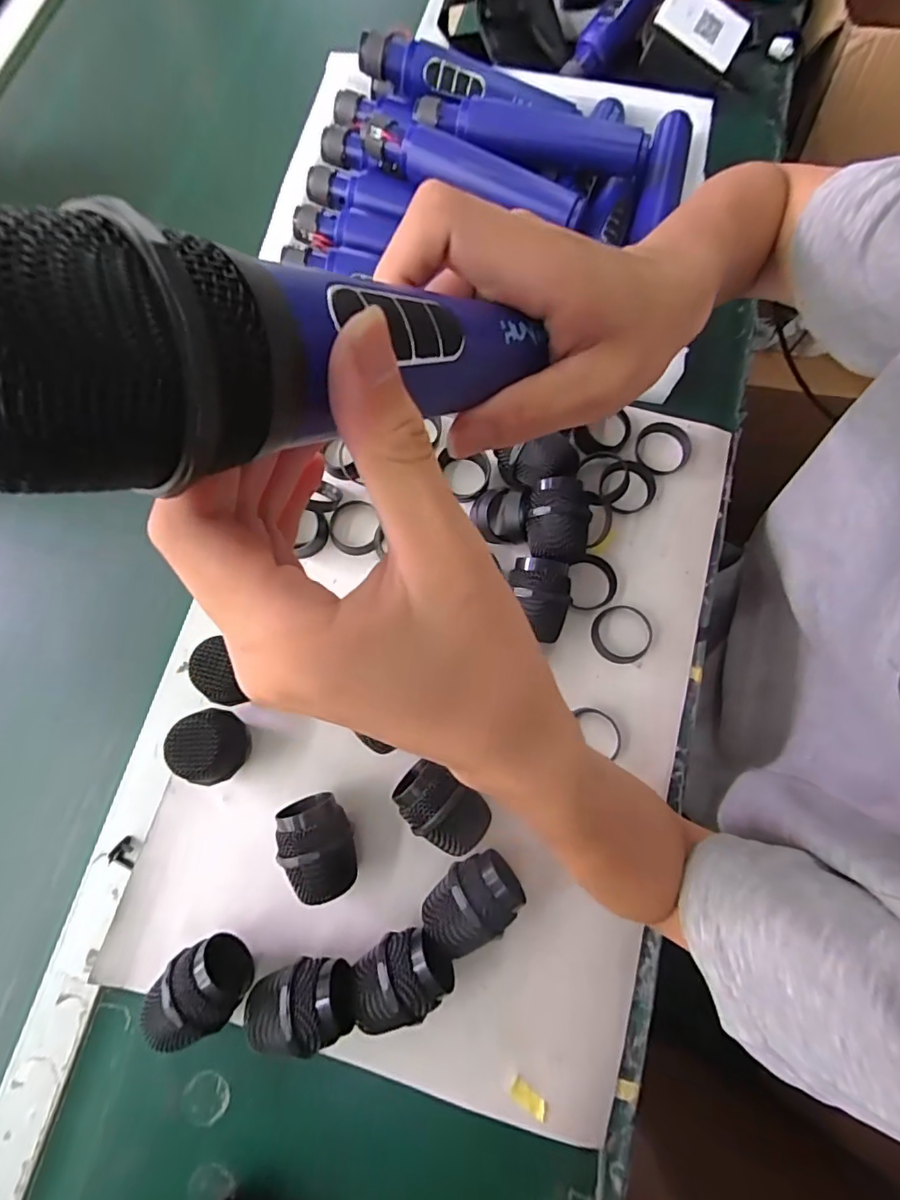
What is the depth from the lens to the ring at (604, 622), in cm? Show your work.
Edge pixels: (590, 634), (653, 634)
True size parallel to the image plane ~ 4.9 cm
Apparent size = 653 - 590 = 63 px
Focal length ~ 550 px
Distance = focal length * true size / apparent size = 550 * 4.9 / 63 = 42.8 cm
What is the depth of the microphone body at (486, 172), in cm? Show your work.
Edge pixels: (360, 134), (582, 215)
True size parallel to the image plane ~ 18.7 cm
Apparent size = sqrt((582 - 360)**2 + (215 - 134)**2) = 236 px
Distance = focal length * true size / apparent size = 550 * 18.7 / 236 = 43.6 cm
